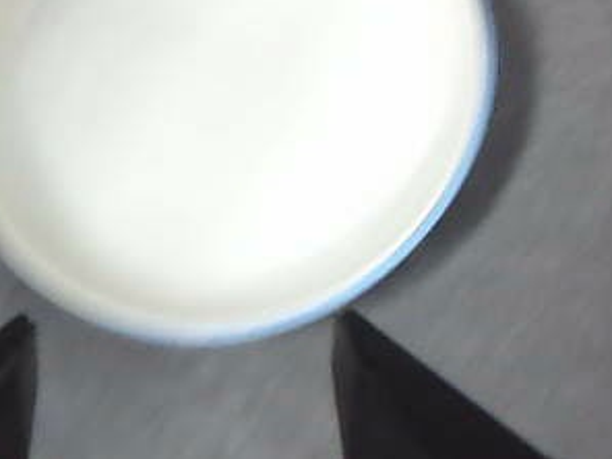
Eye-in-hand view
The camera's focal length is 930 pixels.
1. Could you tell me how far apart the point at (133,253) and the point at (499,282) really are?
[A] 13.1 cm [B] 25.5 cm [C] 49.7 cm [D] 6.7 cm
A
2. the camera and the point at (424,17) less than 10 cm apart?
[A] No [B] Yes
A
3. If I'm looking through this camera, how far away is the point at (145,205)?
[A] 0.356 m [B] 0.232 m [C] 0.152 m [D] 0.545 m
A
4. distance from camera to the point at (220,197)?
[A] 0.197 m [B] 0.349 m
B
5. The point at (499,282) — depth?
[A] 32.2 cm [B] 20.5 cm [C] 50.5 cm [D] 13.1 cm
A
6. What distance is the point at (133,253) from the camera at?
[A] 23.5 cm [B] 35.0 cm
B
